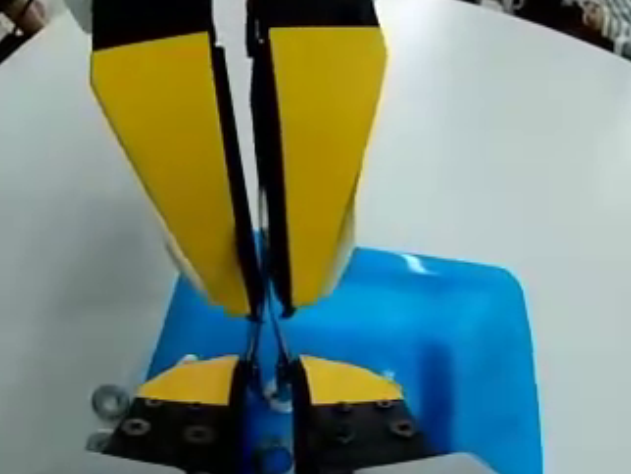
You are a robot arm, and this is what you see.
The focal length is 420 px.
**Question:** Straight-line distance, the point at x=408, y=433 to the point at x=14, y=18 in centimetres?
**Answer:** 106.0

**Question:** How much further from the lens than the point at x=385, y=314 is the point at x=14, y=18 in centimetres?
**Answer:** 50.0

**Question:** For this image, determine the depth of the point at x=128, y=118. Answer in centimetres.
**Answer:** 5.8

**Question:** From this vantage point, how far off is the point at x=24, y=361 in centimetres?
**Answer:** 14.4

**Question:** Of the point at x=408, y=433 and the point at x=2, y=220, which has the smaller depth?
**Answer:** point at x=408, y=433

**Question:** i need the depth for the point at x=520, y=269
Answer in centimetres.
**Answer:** 21.8

